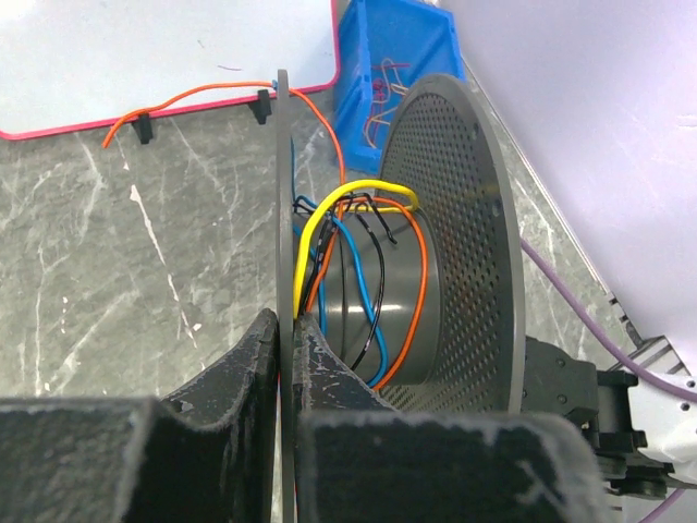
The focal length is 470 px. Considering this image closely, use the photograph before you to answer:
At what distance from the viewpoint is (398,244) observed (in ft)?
0.64

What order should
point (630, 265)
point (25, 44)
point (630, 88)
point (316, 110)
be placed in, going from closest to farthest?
point (25, 44)
point (316, 110)
point (630, 88)
point (630, 265)

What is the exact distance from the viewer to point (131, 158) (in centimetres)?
51.6

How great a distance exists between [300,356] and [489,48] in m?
0.89

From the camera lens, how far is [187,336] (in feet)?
1.53

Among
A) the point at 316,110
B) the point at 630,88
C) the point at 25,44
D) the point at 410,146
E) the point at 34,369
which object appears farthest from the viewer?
the point at 630,88

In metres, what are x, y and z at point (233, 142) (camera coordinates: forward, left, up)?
(0.580, 0.145, 0.150)

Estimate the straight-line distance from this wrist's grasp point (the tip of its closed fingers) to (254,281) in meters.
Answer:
0.38

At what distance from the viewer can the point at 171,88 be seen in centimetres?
52.3

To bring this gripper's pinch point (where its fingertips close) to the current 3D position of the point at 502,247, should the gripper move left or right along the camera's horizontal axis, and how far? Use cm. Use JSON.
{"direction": "right", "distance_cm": 6.5}

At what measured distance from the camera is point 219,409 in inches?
2.91

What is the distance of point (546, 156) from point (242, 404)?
0.86 m

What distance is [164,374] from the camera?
1.462ft

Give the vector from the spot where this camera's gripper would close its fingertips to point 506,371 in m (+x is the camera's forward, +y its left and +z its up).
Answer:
(-0.005, -0.065, -0.014)

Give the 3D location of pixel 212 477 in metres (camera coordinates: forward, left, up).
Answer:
(0.050, 0.015, -0.024)

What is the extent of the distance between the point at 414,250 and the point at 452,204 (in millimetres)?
26

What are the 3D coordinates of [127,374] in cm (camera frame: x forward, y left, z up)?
(43.3, 21.2, -10.8)

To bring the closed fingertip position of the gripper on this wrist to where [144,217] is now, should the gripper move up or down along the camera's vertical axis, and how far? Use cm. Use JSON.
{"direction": "up", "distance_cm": 6.7}

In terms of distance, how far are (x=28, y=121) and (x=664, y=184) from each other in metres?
0.81

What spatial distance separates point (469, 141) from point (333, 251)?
6.4 cm

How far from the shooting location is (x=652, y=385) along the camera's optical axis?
38.2 centimetres

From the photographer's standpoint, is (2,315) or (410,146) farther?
(2,315)

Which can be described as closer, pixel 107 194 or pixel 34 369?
pixel 34 369

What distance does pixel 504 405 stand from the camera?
14.3cm

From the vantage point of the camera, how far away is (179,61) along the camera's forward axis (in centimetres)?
51.8

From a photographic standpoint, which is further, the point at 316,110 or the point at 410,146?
the point at 316,110

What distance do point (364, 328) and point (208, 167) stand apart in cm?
42.8
